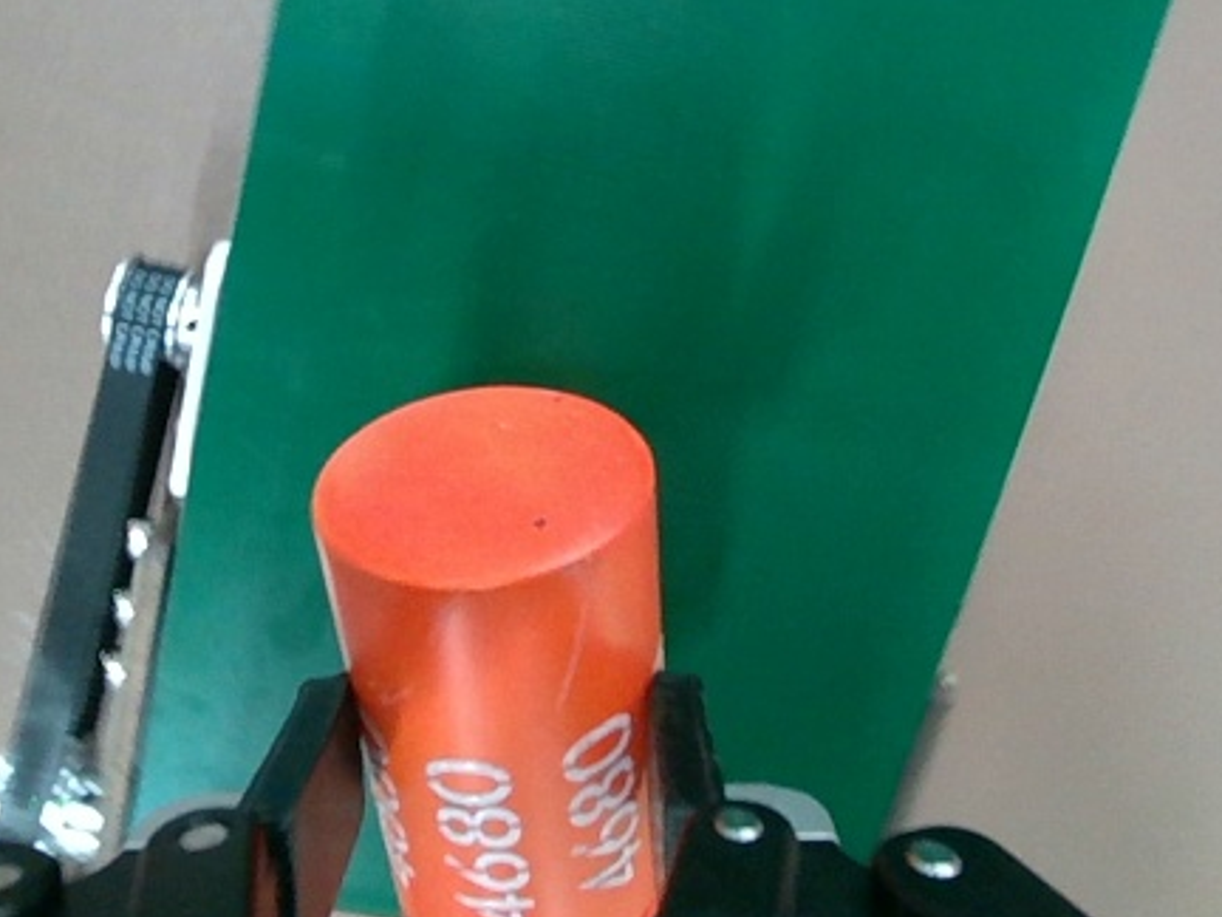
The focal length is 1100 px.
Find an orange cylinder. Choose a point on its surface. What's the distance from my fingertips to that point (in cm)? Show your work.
Where the fingertips would meet: at (503, 738), depth ~ 16.4 cm
Orange cylinder: at (485, 522), depth ~ 13.9 cm
Ahead = object depth - fingertip depth = 13.9 - 16.4 = -2.5 cm
Right of the fingertips ~ -0.1 cm
Down from the fingertips ~ -3.7 cm
Straight-line distance = sqrt(ahead**2 + right**2 + down**2) = sqrt((-2.5)**2 + (-0.1)**2 + (-3.7)**2) = 4.5 cm
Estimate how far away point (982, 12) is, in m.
0.184
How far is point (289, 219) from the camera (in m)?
0.187
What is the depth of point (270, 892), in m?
0.116
